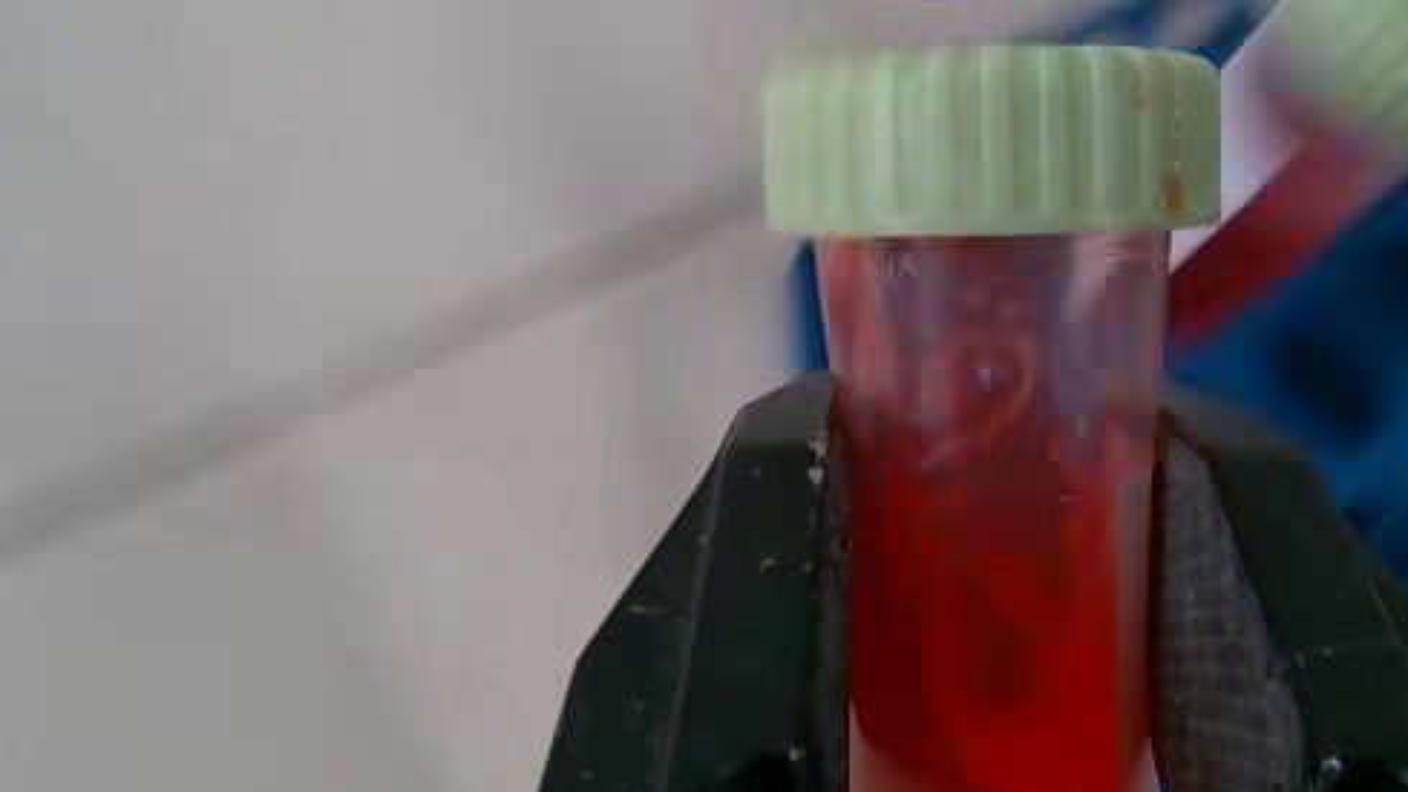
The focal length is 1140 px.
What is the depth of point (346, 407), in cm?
19.0
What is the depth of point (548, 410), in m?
0.200
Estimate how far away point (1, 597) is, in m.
0.164
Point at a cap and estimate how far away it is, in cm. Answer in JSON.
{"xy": [994, 139], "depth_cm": 7.6}
